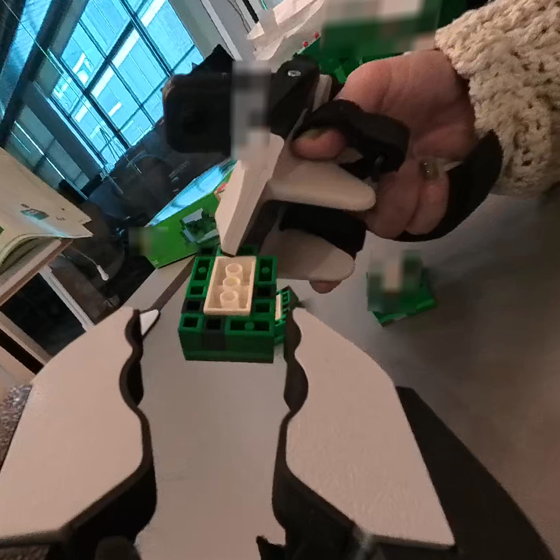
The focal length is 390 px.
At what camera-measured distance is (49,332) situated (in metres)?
3.534

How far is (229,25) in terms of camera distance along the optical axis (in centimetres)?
422.8

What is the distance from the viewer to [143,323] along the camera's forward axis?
0.521 metres

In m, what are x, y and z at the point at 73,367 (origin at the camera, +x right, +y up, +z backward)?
(-0.052, -0.022, -0.087)

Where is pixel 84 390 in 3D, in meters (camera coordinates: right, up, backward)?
(-0.046, -0.026, -0.080)

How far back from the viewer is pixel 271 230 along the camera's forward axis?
21.2 cm

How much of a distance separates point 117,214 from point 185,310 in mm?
4124

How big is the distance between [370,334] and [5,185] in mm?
510

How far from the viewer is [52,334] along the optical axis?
3.577 metres

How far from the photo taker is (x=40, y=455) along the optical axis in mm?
62

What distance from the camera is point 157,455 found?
0.263 metres

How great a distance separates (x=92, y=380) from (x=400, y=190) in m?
0.180

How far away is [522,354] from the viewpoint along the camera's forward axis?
191 mm

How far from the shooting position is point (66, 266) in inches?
134.89

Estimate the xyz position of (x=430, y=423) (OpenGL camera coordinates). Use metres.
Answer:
(0.031, -0.032, -0.085)
